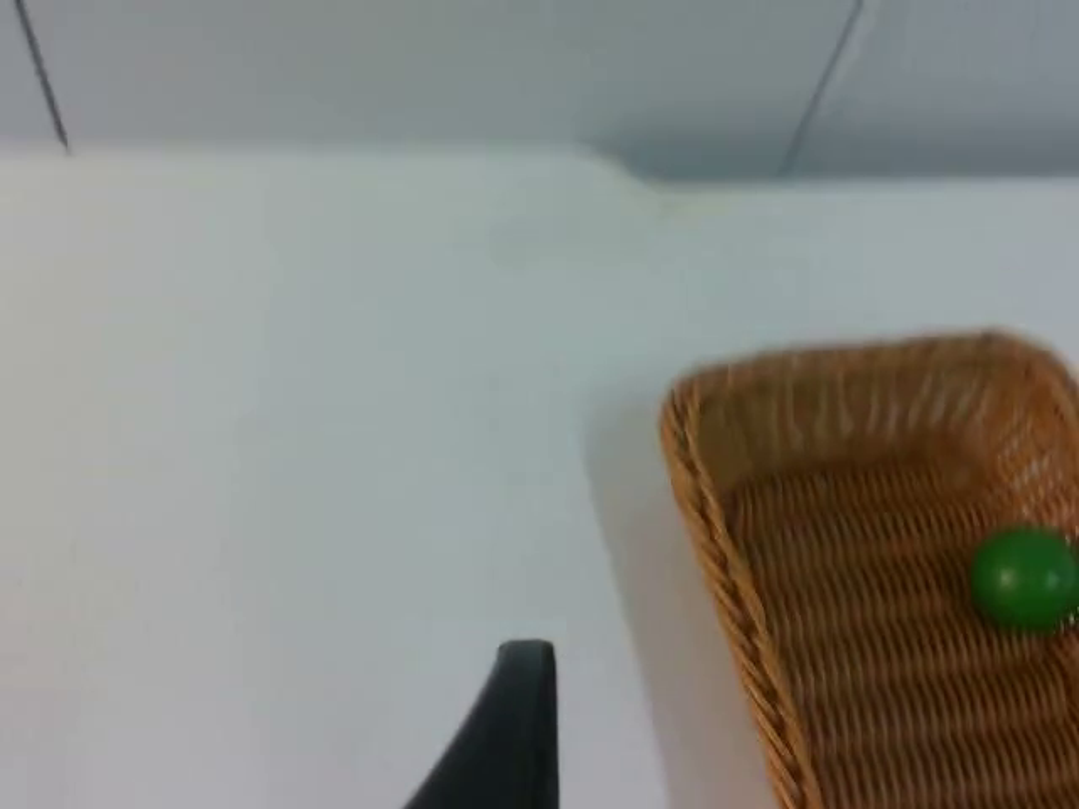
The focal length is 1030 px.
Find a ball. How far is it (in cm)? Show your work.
Location: (1024, 578)
Opposite edges: (1024, 526), (1024, 631)
Size in the image = 631 - 526 = 105 px
Real size: about 4.5 cm
Distance from the camera = focal length * real size / size in the image = 1030 * 4.5 / 105 = 44.1 cm
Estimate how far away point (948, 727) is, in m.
0.433
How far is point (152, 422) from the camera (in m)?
0.478
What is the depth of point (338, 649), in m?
0.432
